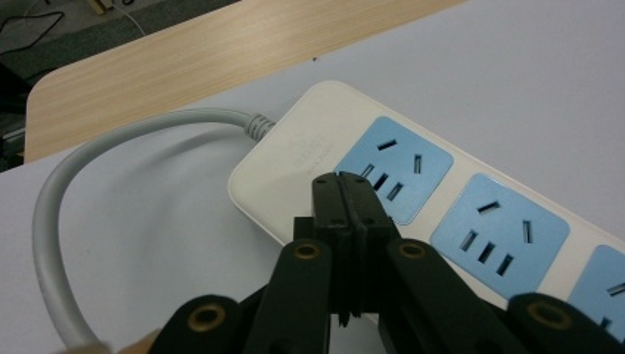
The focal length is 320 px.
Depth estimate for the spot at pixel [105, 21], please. around 125.3 centimetres
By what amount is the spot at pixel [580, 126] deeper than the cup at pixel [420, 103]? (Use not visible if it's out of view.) not visible
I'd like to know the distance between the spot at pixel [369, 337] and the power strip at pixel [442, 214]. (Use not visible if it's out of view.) around 5.5 centimetres
